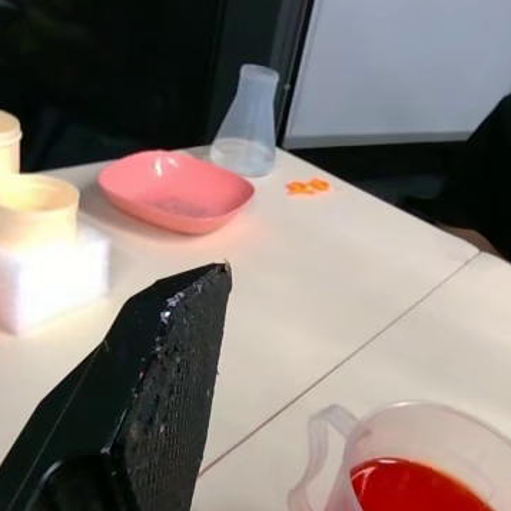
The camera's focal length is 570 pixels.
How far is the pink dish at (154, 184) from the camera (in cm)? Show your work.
Actual size ≈ 13.9 cm
Edge pixels: (106, 168), (237, 211)
Size in pixels = √((237 - 106)² + (211 - 168)²) = 138 px
Depth = focal length × actual size / size in pixels = 570 × 13.9 / 138 = 57.4 cm
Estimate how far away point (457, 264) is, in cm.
68.1
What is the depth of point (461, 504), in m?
0.26
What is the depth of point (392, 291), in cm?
57.4
